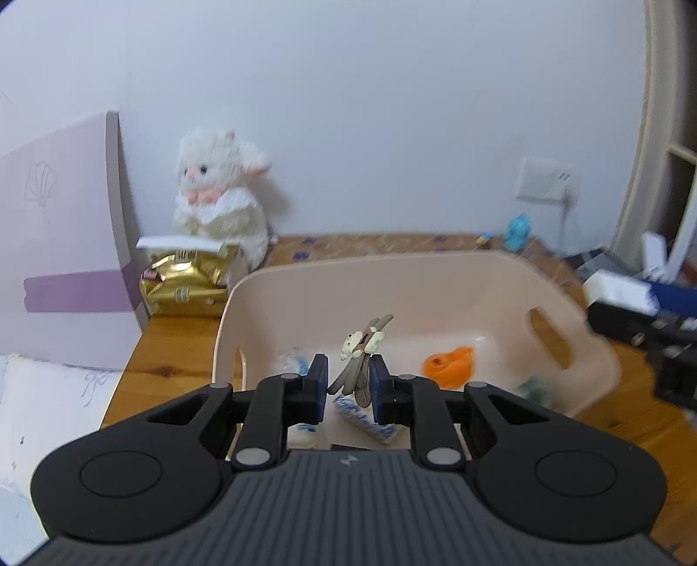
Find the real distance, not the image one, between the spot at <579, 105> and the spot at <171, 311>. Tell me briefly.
The estimated distance from the spot at <171, 311> to the spot at <579, 105> is 33.5 inches.

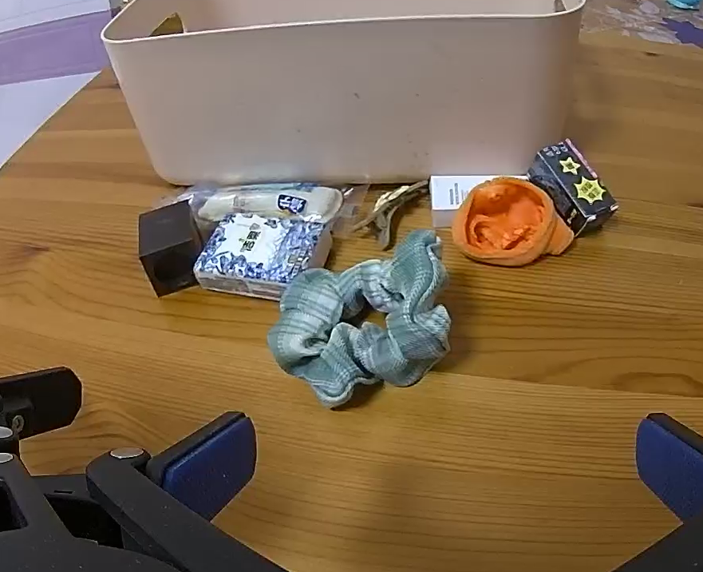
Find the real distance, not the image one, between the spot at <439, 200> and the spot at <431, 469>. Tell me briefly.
The estimated distance from the spot at <431, 469> to the spot at <439, 200> is 6.2 inches.

